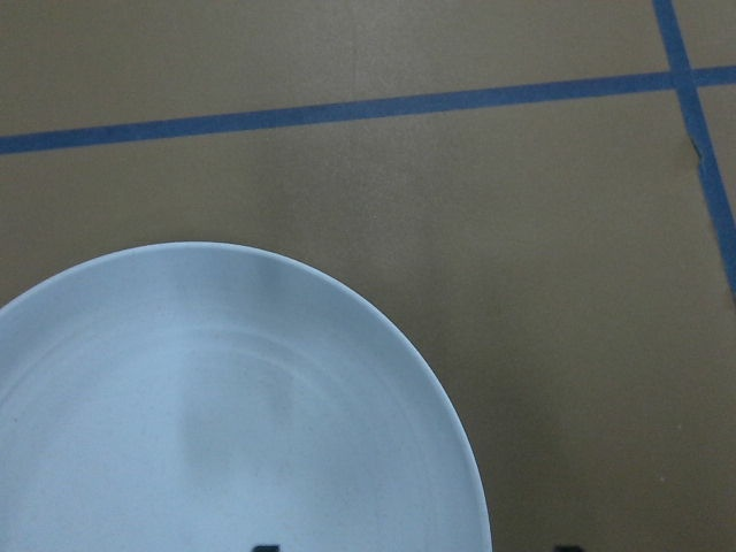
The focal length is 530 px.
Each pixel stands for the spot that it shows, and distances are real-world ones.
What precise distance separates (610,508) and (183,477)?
171 millimetres

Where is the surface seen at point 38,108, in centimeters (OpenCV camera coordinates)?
(-16.8, -8.4, 26.9)

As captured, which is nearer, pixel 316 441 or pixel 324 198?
pixel 316 441

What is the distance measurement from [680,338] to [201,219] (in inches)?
8.61

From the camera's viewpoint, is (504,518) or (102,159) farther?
(102,159)

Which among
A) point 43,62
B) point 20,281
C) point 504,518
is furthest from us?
point 43,62

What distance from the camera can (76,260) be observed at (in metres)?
0.246

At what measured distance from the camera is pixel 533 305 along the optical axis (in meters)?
0.232

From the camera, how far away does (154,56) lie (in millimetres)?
274

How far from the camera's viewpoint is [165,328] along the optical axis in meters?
0.229

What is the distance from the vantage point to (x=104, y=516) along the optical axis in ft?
0.695

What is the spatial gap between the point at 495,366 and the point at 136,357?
0.153 metres

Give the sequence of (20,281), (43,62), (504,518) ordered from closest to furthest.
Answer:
(504,518), (20,281), (43,62)

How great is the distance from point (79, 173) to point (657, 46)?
291 mm

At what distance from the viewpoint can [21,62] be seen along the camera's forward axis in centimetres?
27.7

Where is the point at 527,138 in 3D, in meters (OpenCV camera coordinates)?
(0.075, -0.065, 0.253)

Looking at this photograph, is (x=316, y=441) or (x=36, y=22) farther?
(x=36, y=22)

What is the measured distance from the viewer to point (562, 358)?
0.226 m

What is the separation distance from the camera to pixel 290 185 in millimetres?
252

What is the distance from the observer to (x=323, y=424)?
0.218 m

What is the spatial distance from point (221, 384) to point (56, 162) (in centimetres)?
14.1

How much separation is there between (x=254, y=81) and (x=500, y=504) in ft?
0.741

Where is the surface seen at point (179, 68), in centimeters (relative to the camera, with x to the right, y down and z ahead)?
(-9.7, -10.5, 27.2)
